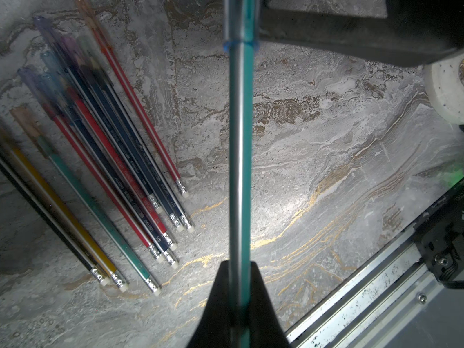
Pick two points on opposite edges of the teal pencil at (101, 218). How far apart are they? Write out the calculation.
Actual size: about 19.2 cm
Opposite edges: (22, 119), (160, 292)
Size in pixels = sqrt((160 - 22)^2 + (292 - 119)^2) = 221 px
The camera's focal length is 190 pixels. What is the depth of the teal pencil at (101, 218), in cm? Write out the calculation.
Depth = focal length * actual size / size in pixels = 190 * 19.2 / 221 = 16.5 cm
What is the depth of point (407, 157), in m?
0.245
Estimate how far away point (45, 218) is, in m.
0.173
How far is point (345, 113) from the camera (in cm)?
23.0
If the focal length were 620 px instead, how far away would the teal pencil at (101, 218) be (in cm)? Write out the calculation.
Depth = focal length * actual size / size in pixels = 620 * 19.2 / 221 = 53.9 cm
